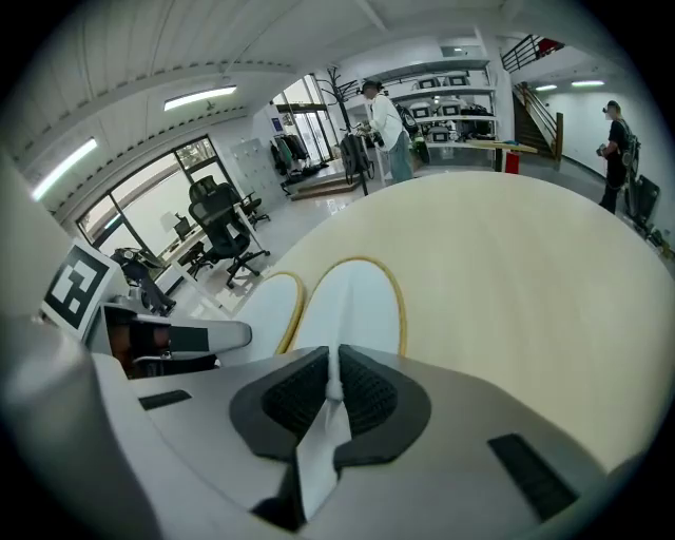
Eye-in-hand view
Query: Say which is more distant from the camera: the spot at pixel [393, 213] or the spot at pixel [282, 191].
Result: spot at pixel [282, 191]
Query: How much more remote from the camera is the spot at pixel [293, 208] than the spot at pixel [375, 328]? (Unit: centimeters) Number only.
Result: 328.8
Query: Does the camera see the spot at pixel [431, 197] from a shorter distance than the spot at pixel [402, 187]? Answer yes or no.
Result: Yes.
